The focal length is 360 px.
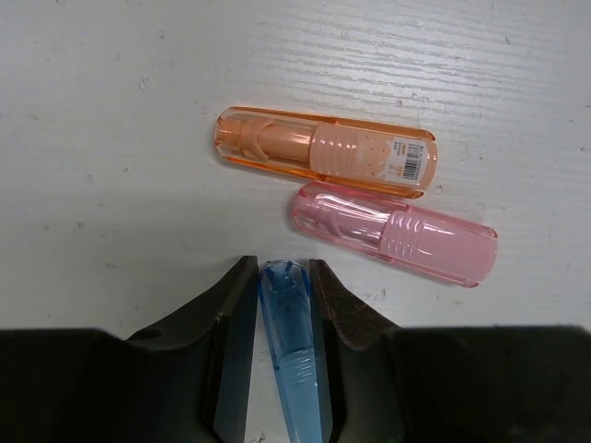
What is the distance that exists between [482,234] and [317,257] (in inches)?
2.64

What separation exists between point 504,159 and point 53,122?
0.182 meters

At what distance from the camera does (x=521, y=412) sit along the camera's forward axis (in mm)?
30

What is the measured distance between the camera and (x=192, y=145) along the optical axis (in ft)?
0.467

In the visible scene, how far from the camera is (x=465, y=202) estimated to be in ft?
0.504

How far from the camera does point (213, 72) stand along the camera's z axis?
0.138m

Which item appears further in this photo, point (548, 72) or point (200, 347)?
point (548, 72)

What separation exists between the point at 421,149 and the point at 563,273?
0.307 feet

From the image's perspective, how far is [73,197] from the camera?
0.469 feet

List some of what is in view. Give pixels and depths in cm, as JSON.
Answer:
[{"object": "orange capsule", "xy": [323, 152], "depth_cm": 13.4}, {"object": "small white label", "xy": [410, 166], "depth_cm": 13.5}, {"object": "light blue capsule", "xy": [292, 355], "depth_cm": 14.7}]

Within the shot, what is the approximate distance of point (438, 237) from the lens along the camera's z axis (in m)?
0.142

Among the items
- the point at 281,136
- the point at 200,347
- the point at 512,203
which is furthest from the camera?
the point at 512,203

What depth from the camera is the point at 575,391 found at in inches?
1.20

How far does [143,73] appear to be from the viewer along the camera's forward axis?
0.137 m

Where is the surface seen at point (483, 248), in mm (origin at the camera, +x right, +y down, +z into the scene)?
(74, 9, 143)

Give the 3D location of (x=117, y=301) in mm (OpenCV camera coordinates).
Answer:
(-76, 31, 151)

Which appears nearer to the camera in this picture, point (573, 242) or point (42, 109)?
point (42, 109)

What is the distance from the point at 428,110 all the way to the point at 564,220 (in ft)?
0.259
